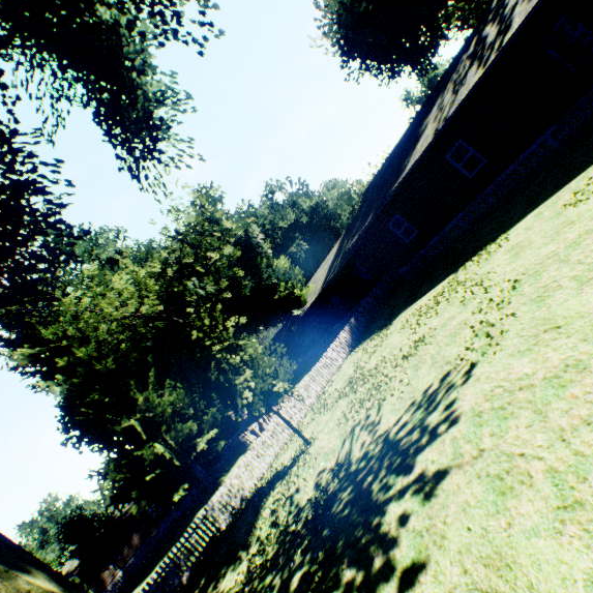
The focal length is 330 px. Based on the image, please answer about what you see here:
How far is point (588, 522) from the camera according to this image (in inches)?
113

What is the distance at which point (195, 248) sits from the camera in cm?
3293

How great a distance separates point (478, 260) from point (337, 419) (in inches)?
309

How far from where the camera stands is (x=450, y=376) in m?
7.28

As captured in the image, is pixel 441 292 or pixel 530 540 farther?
pixel 441 292

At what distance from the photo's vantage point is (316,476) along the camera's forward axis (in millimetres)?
10292

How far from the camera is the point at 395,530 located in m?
5.05

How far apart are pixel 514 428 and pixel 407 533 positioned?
2.18 m

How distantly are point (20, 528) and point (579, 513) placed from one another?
4386 inches

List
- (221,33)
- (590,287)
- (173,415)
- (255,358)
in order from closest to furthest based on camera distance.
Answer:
(590,287) → (255,358) → (221,33) → (173,415)

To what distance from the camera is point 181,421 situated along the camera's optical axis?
27906 mm

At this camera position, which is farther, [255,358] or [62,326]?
[62,326]

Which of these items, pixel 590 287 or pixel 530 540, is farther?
pixel 590 287

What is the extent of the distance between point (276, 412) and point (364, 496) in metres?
6.54

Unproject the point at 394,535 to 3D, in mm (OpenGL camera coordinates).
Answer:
(1506, -3646, -4989)

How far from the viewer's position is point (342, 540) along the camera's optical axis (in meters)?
6.26

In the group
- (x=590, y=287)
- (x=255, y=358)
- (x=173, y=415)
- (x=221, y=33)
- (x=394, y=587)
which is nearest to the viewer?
(x=394, y=587)

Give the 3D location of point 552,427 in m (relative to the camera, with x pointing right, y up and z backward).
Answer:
(3.13, -1.61, -3.91)

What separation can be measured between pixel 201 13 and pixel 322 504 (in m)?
18.2

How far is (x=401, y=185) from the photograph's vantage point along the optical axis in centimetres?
1785

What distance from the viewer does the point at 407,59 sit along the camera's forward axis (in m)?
27.8

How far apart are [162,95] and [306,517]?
1748 cm

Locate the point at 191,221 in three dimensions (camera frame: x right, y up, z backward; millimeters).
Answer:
(-9911, 7093, -32069)
